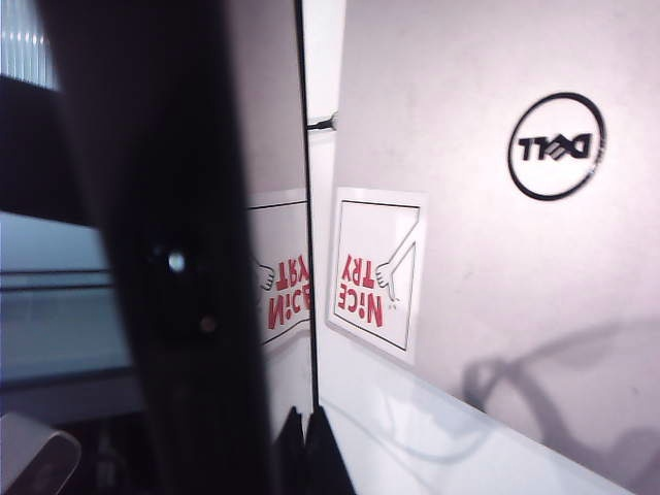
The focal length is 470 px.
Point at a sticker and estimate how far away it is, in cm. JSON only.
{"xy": [378, 224], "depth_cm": 27.1}
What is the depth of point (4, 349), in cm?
276.9
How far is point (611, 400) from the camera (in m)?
0.157
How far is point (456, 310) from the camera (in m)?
0.218
